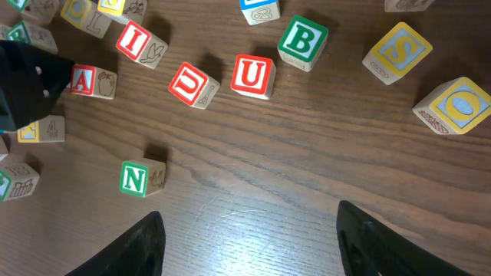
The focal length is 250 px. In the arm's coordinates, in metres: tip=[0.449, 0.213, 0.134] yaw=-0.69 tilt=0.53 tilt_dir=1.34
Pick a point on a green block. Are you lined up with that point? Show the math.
Green block: pixel (305, 34)
Where the gripper would land: (281, 181)
Gap right in the picture ≈ 0.023 m
Gap up in the picture ≈ 0.119 m
Picture right, in the arm's axes = (cos(yaw), sin(yaw)) = (cos(-0.69), sin(-0.69)) = (0.771, -0.637)
Picture up, in the arm's axes = (-sin(yaw), cos(yaw)) = (0.637, 0.771)
Move = gap right × picture right + gap up × picture up = 0.023 × (0.771, -0.637) + 0.119 × (0.637, 0.771) = (0.094, 0.077) m
Goal = tip + move = (0.449, 0.213) + (0.094, 0.077) = (0.543, 0.290) m
Length of the move = √(0.094² + 0.077²) = 0.122 m
Lined up (within 0.02 m)? 0.122 ≥ 0.02, so no
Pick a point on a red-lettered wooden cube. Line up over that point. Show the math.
Red-lettered wooden cube: pixel (255, 71)
Where the gripper would land: (281, 181)
Gap right in the picture ≈ -0.018 m
Gap up in the picture ≈ 0.093 m
Picture right, in the arm's axes = (cos(yaw), sin(yaw)) = (cos(-0.69), sin(-0.69)) = (0.771, -0.637)
Picture up, in the arm's axes = (-sin(yaw), cos(yaw)) = (0.637, 0.771)
Move = gap right × picture right + gap up × picture up = -0.018 × (0.771, -0.637) + 0.093 × (0.637, 0.771) = (0.045, 0.083) m
Goal = tip + move = (0.449, 0.213) + (0.045, 0.083) = (0.494, 0.296) m
Length of the move = √(0.045² + 0.083²) = 0.094 m
Lined up already (within 0.02 m)? 0.094 ≥ 0.02, so no
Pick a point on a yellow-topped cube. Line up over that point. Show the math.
Yellow-topped cube: pixel (401, 49)
Where the gripper would land: (281, 181)
Gap right in the picture ≈ 0.089 m
Gap up in the picture ≈ 0.102 m
Picture right, in the arm's axes = (cos(yaw), sin(yaw)) = (cos(-0.69), sin(-0.69)) = (0.771, -0.637)
Picture up, in the arm's axes = (-sin(yaw), cos(yaw)) = (0.637, 0.771)
Move = gap right × picture right + gap up × picture up = 0.089 × (0.771, -0.637) + 0.102 × (0.637, 0.771) = (0.134, 0.022) m
Goal = tip + move = (0.449, 0.213) + (0.134, 0.022) = (0.583, 0.235) m
Length of the move = √(0.134² + 0.022²) = 0.136 m
Lined up already (within 0.02 m)? 0.136 ≥ 0.02, so no
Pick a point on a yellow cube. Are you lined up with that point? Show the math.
Yellow cube: pixel (454, 108)
Where the gripper would land: (281, 181)
Gap right in the picture ≈ 0.121 m
Gap up in the picture ≈ 0.059 m
Picture right, in the arm's axes = (cos(yaw), sin(yaw)) = (cos(-0.69), sin(-0.69)) = (0.771, -0.637)
Picture up, in the arm's axes = (-sin(yaw), cos(yaw)) = (0.637, 0.771)
Move = gap right × picture right + gap up × picture up = 0.121 × (0.771, -0.637) + 0.059 × (0.637, 0.771) = (0.131, -0.032) m
Goal = tip + move = (0.449, 0.213) + (0.131, -0.032) = (0.580, 0.181) m
Length of the move = √(0.131² + (-0.032)²) = 0.135 m
Lined up (within 0.02 m)? 0.135 ≥ 0.02, so no
